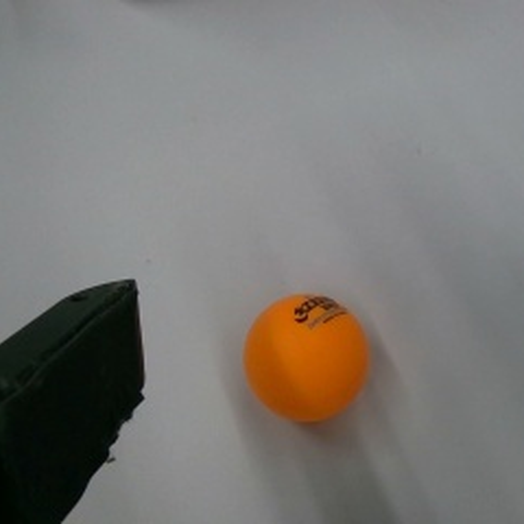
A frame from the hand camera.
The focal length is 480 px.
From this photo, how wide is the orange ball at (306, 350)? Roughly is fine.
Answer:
4 centimetres
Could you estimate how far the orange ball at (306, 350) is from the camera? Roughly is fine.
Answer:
14 centimetres
